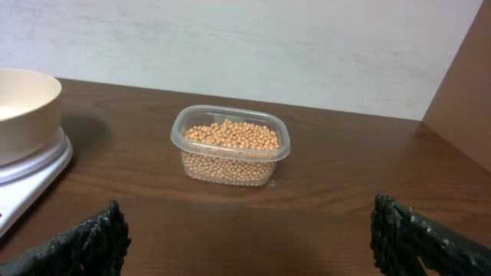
Question: If a curtain were drawn across the photo starting from the right edge, would the bowl located at (29, 87) be hidden before the centre is?
Answer: No

Question: Of the right or left border of the picture, which does the bowl located at (29, 87) sit away from?
Answer: Right

